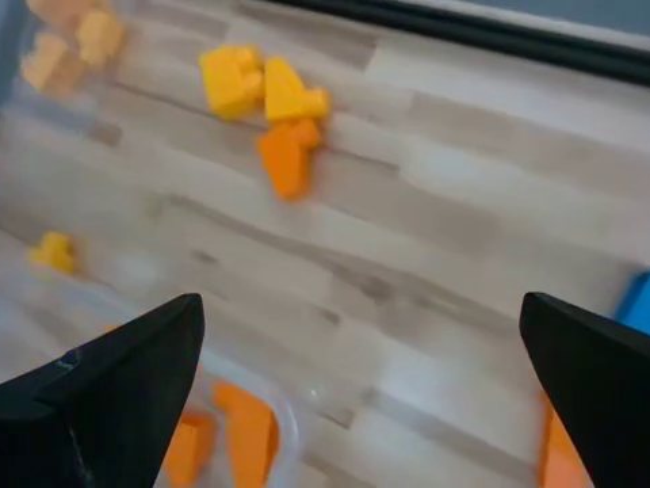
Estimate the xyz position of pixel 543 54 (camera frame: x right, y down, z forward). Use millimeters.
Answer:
(189, -163, 373)

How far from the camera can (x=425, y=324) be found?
37.7cm

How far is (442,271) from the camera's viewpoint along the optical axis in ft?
1.244

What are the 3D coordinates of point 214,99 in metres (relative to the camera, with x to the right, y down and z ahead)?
(-0.109, -0.143, 0.436)

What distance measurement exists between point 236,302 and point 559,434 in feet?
0.959

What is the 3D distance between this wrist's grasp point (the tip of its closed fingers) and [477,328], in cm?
28.5

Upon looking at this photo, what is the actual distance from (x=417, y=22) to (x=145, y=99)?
1.014 feet

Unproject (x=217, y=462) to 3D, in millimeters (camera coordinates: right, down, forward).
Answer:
(-101, 204, 412)

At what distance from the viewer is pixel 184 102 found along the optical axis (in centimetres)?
48.5

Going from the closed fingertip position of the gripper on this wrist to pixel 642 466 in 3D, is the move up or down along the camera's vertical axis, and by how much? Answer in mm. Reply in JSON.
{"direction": "down", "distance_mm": 19}

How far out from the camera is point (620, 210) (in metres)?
0.344

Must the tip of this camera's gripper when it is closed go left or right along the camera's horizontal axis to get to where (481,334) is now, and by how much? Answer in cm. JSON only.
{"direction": "right", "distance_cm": 11.7}

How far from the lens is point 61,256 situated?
1.590 feet

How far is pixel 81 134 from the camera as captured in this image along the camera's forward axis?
52.2 centimetres

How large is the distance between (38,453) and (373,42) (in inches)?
17.47

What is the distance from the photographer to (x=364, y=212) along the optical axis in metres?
0.407

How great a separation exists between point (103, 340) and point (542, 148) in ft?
1.248

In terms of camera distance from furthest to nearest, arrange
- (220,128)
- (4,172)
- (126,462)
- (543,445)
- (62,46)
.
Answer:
(4,172), (62,46), (220,128), (543,445), (126,462)

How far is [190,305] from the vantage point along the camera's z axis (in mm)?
97

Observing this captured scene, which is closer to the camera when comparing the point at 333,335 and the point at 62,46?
the point at 333,335

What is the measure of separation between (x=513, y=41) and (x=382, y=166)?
0.514 ft

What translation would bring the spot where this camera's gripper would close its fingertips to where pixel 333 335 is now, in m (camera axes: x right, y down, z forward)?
(-0.004, 0.065, 0.290)

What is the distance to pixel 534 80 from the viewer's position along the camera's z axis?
37.8 centimetres

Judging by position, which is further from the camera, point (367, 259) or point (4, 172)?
point (4, 172)

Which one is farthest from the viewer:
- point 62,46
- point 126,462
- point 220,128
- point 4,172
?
point 4,172

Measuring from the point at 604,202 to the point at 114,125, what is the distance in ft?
1.663

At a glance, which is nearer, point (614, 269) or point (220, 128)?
point (614, 269)
